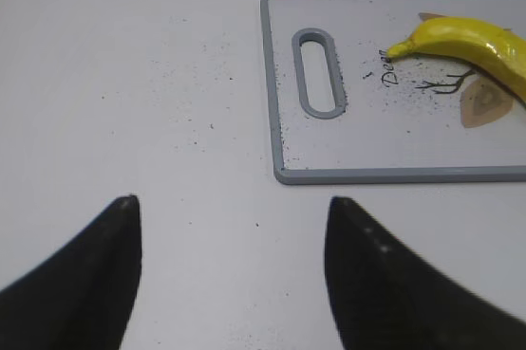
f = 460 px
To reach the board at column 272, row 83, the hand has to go right.
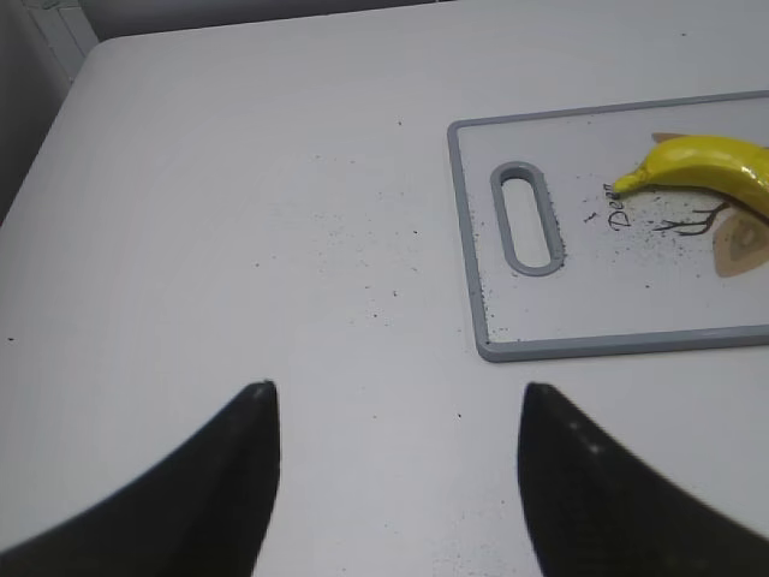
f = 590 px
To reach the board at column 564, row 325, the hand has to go right.
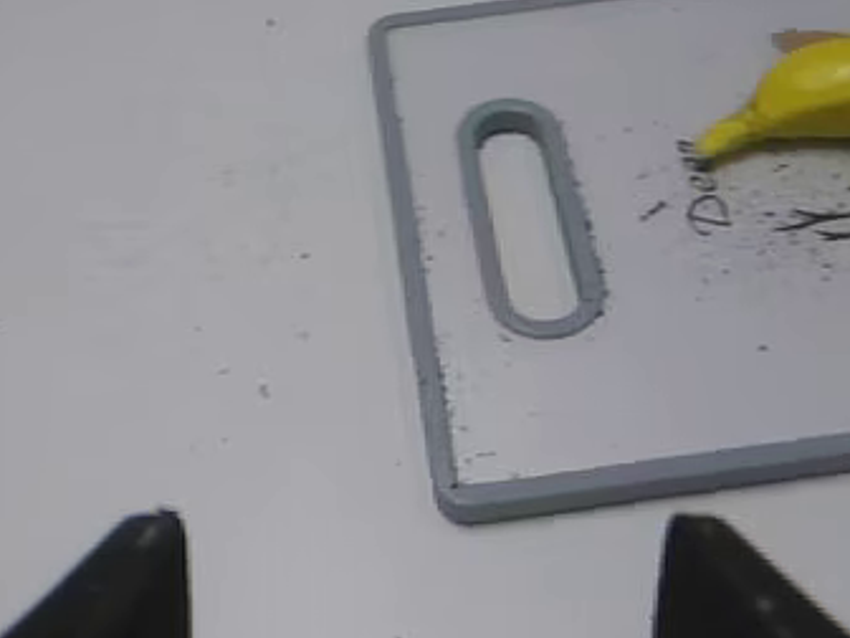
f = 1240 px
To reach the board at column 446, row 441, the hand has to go right.
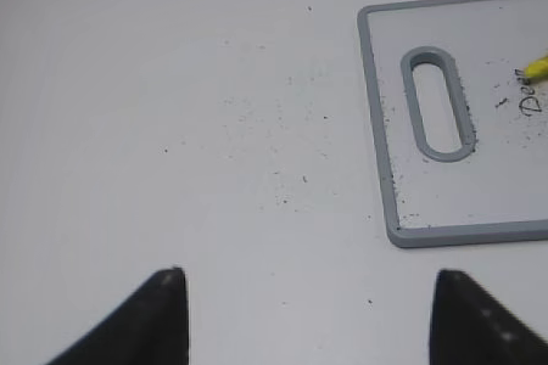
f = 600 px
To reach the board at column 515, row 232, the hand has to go right.
